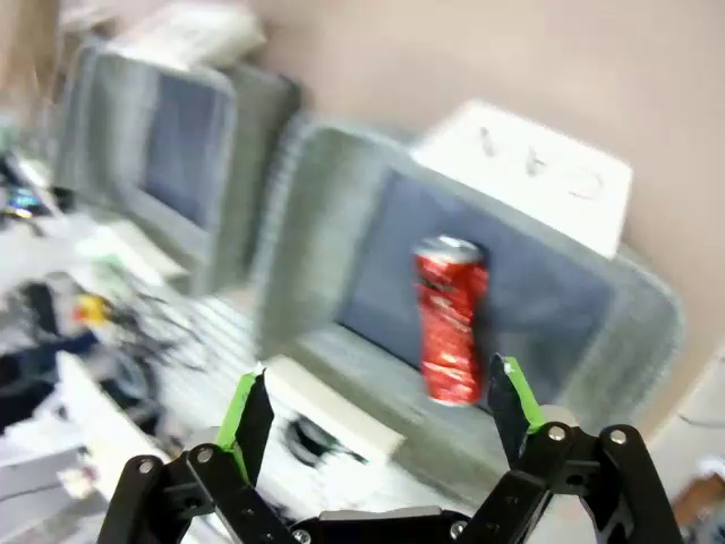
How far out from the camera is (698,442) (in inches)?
10.67

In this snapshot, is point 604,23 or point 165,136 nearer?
point 604,23

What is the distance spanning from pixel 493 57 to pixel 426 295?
7.93 inches

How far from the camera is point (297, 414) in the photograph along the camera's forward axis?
22.62 inches

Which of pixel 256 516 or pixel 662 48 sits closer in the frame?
pixel 256 516

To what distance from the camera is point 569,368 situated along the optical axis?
0.31m

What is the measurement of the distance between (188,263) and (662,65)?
50.4 centimetres

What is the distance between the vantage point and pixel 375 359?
1.299 ft

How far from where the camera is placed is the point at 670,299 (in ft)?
0.62

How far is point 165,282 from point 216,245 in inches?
3.97

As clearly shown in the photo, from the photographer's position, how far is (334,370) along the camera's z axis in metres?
0.40

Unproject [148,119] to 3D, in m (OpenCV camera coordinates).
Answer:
(-0.281, -0.210, 0.466)

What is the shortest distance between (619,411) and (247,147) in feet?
1.12

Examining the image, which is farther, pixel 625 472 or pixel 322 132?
pixel 322 132

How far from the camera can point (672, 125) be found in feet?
0.78

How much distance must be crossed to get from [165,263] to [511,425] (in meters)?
0.42

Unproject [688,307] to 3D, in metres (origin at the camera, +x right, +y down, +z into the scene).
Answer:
(0.264, 0.023, 0.262)

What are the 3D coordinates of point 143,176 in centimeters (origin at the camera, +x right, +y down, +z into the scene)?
(-30.0, -14.2, 50.0)

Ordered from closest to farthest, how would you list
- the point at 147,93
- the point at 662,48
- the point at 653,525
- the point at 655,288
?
the point at 653,525, the point at 655,288, the point at 662,48, the point at 147,93

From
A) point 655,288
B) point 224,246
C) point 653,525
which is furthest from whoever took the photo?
point 224,246

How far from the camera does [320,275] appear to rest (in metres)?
0.38

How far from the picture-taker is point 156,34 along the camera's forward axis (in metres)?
0.34

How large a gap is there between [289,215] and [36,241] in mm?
664
